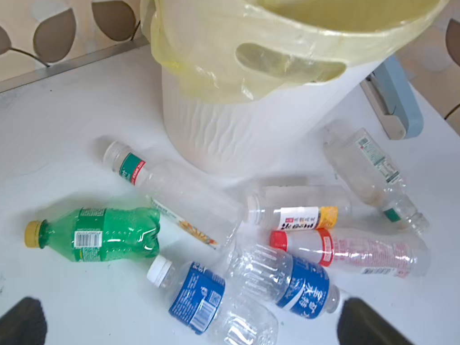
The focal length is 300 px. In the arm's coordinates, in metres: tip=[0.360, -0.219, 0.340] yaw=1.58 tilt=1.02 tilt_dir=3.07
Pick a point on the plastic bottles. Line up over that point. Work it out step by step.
Plastic bottles: at (106, 235)
Going straight down, the gripper lands at: (152, 334)
Offset right in the image ≈ -0.062 m
Offset up in the image ≈ 0.094 m
Image right, in the arm's axes = (cos(yaw), sin(yaw)) = (cos(1.58), sin(1.58)) = (-0.009, 1.000)
Image up, in the arm's axes = (-sin(yaw), cos(yaw)) = (-1.000, -0.009)
Move = offset right × image right + offset up × image up = -0.062 × (-0.009, 1.000) + 0.094 × (-1.000, -0.009) = (-0.093, -0.063) m
Target = tip + move = (0.360, -0.219) + (-0.093, -0.063) = (0.267, -0.282) m
Distance to move = √((-0.093)² + (-0.063)²) = 0.112 m
Lined up already (within 0.02 m)? 0.112 ≥ 0.02, so no
